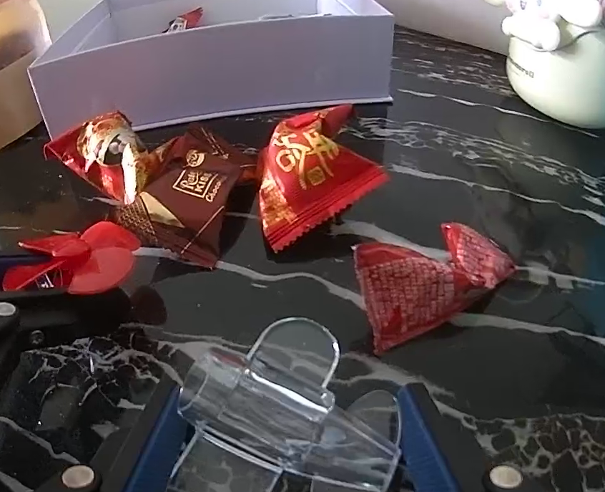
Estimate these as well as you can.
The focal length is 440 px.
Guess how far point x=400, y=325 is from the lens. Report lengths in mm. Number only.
138

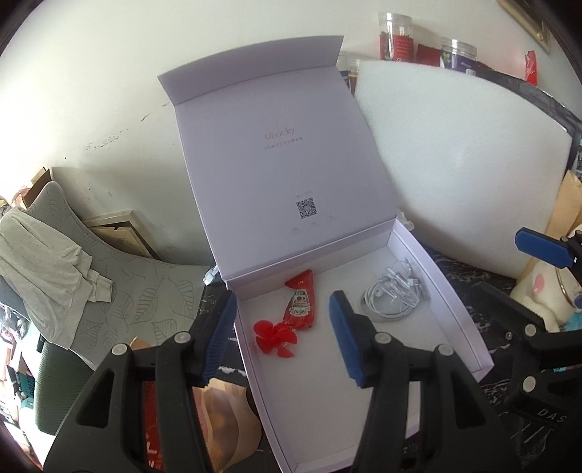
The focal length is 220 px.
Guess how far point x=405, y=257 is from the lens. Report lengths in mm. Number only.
256

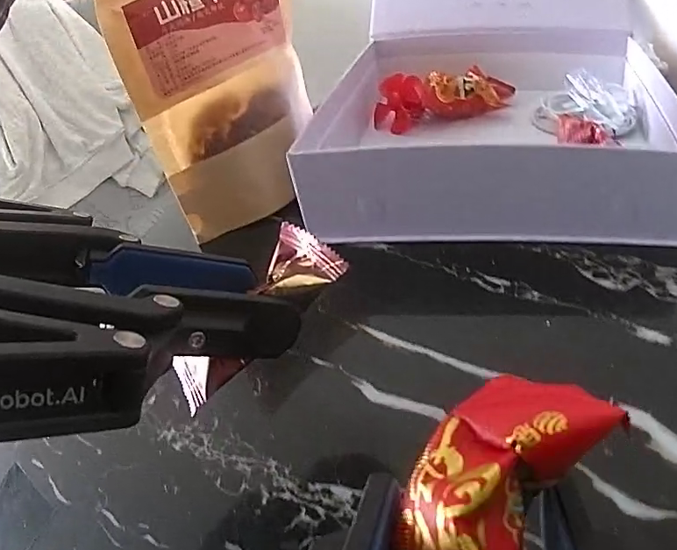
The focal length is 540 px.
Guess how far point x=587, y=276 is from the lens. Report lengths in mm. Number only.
249

